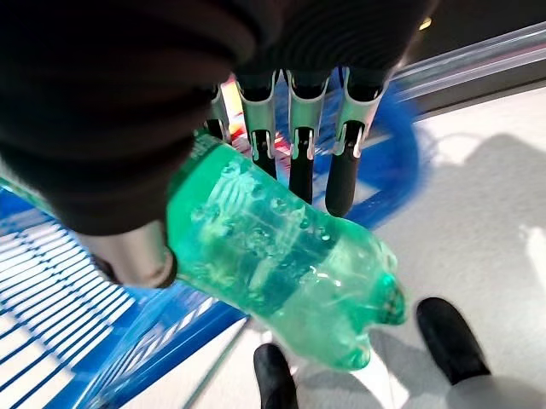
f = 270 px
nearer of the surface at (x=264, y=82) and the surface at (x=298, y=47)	the surface at (x=298, y=47)
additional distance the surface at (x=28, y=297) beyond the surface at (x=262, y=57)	22.7cm
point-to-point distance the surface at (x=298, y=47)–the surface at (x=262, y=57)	1.0cm
